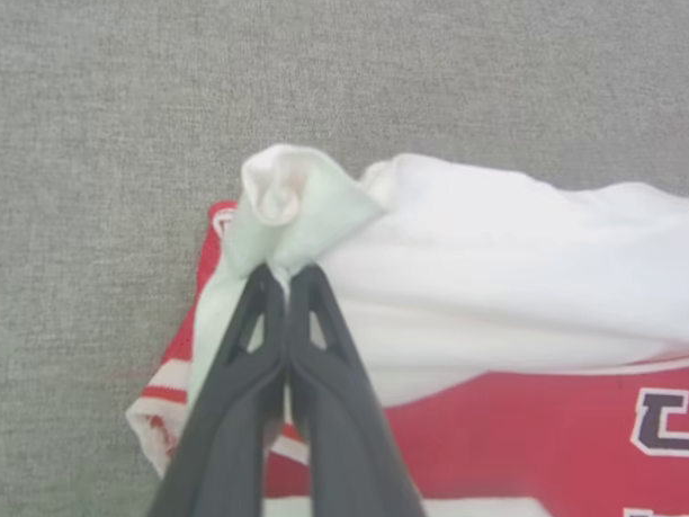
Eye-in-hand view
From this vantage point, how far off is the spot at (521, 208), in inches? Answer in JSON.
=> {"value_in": 6.2}
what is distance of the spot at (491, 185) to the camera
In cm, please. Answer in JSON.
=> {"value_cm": 15.5}
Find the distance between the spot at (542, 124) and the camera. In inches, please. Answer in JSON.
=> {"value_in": 8.9}
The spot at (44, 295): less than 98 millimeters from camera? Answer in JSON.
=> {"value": false}
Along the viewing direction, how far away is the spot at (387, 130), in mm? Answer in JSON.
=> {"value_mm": 207}
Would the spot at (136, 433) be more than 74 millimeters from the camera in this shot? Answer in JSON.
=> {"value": true}
